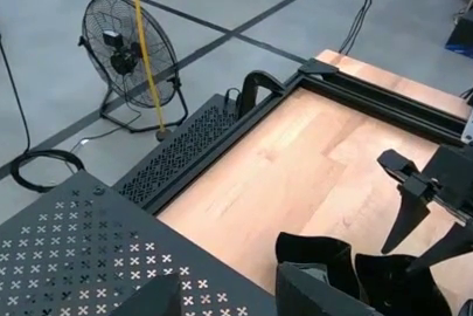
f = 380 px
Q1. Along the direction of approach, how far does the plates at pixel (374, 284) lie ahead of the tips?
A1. 27.6 centimeters.

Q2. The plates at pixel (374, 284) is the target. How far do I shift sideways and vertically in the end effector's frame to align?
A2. 19.8 centimeters to the right; 16.7 centimeters down.

